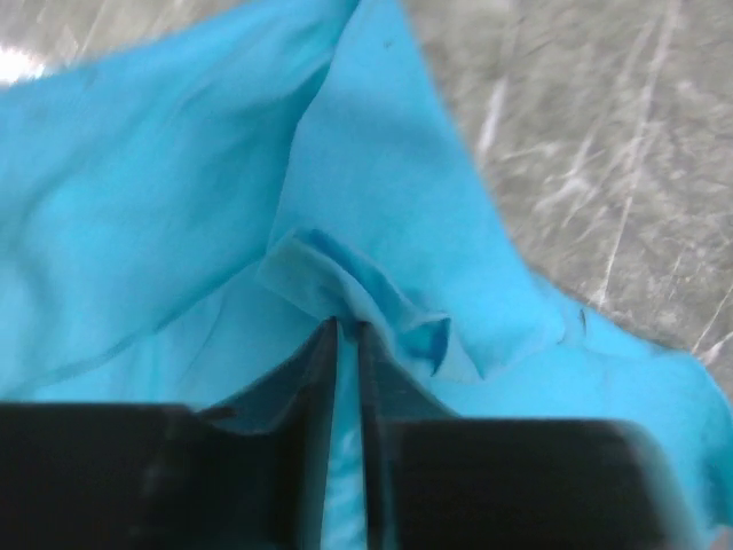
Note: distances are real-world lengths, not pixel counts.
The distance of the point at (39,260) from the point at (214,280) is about 5.6 centimeters.
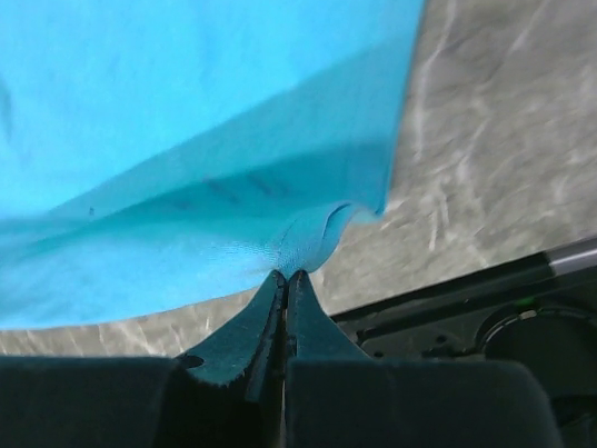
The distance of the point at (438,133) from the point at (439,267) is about 8.0 centimeters.
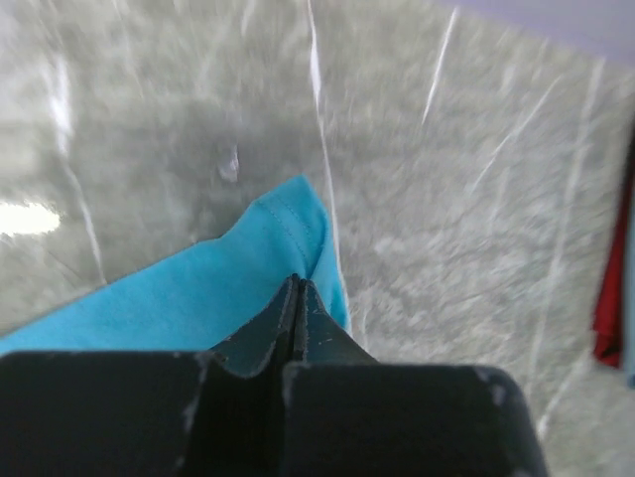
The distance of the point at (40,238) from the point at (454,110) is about 20.4 centimeters.
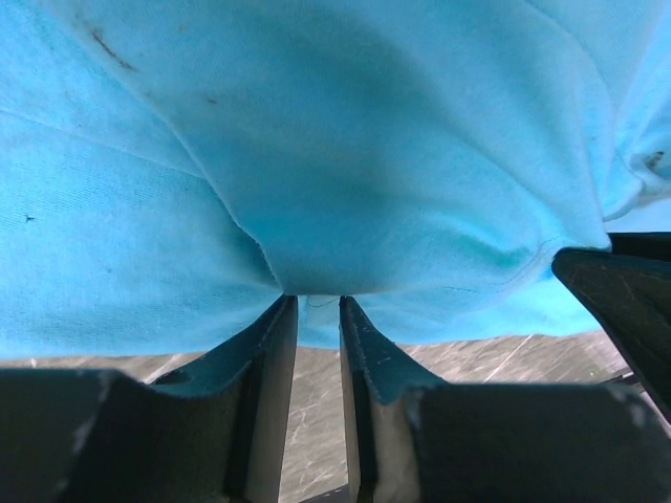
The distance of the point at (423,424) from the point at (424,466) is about 0.4 centimeters.
